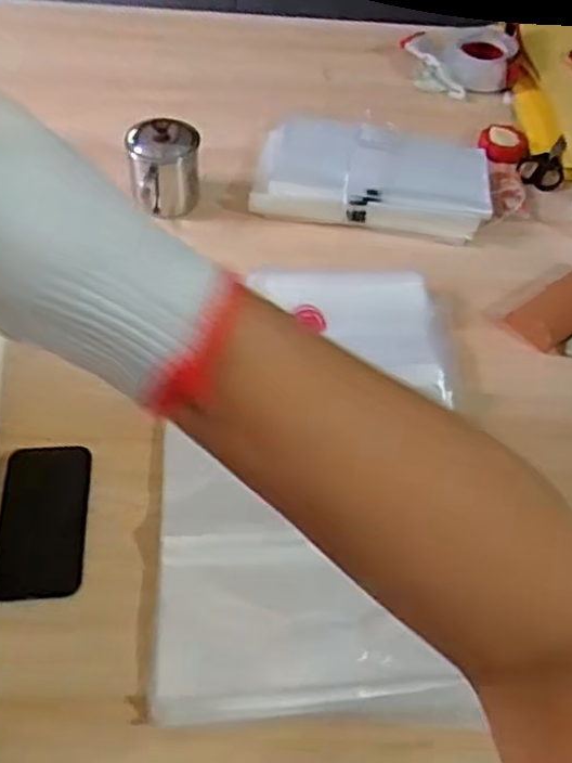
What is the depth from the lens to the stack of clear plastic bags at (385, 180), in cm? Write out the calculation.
Edge pixels: (258, 162), (491, 193)
Actual size across the view ≈ 30.8 cm
Apparent size = √((491 - 258)² + (193 - 162)²) = 235 px
Focal length ≈ 750 px
Distance from the camera = focal length · actual size / apparent size = 750 · 30.8 / 235 = 98.3 cm
